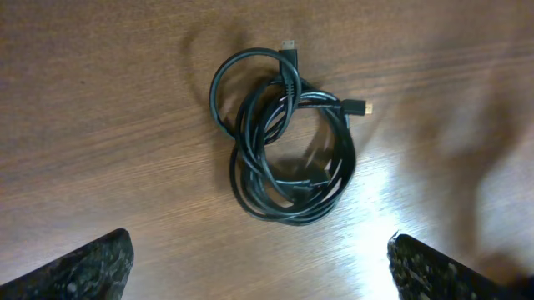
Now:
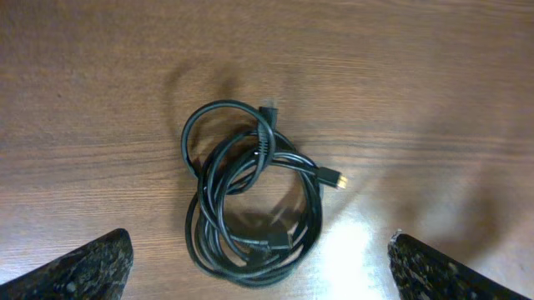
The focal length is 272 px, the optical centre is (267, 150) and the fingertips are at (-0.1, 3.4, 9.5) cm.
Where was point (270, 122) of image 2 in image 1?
[293, 62]
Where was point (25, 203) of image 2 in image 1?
[79, 191]
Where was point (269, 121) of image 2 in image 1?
[292, 61]
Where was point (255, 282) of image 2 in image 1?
[305, 219]
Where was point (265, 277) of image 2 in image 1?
[313, 212]
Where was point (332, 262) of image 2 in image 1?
[367, 191]
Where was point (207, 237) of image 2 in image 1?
[254, 187]
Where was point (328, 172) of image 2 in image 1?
[353, 103]
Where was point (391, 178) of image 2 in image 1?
[409, 102]
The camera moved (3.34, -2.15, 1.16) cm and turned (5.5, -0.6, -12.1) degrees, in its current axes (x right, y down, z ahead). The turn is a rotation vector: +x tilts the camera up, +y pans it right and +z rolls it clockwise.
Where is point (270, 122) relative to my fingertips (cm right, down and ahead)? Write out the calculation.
Match in image 1: (293, 62)
Lens distortion: small
Without the rotation = (293, 62) rotated by (-5.5, 0.6, 12.1) degrees = (310, 97)
Disparity in x = 310 − 270 = 40 px
Pixels from centre = 310 − 267 = 43 px
Depth = (focal length × move right − pixels from centre × move ahead) ÷ disparity = (272 × 3.34 − 43 × 1.16) ÷ 40 = (908.48 − 49.88) ÷ 40 = 858.6 ÷ 40 = 21.5 cm
Right of the camera = (x − centre x) × depth ÷ focal length = (270 − 267) × 21.5 ÷ 272 = 0.2 cm
Down from the camera = (y − centre y) × depth ÷ focal length = (122 − 150) × 21.5 ÷ 272 = -2.2 cm
From the fingertips = (right, down, depth) − fingertips = (0.2, -2.2, 21.5) − (-0.1, 3.4, 9.5) = (0.3, -5.6, 12.0) cm
Between the fingers? no
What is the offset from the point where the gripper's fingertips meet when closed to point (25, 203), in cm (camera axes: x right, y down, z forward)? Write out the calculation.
Match in image 1: (79, 191)
Lens distortion: small
Without the rotation = (79, 191) rotated by (-5.5, 0.6, 12.1) degrees = (74, 177)
Disparity in x = 74 − 25 = 49 px
Pixels from centre = 74 − 267 = -193 px
Depth = (focal length × move right − pixels from centre × move ahead) ÷ disparity = (272 × 3.34 − (-193) × 1.16) ÷ 49 = (908.48 − (-223.88)) ÷ 49 = 1132.36 ÷ 49 = 23.1 cm
Right of the camera ≈ -20.9 cm
Down from the camera ≈ 4.6 cm
From the fingertips = (right, down, depth) − fingertips = (-20.9, 4.6, 23.1) − (-0.1, 3.4, 9.5) = (-20.8, 1.2, 13.6) cm
Between the fingers? no
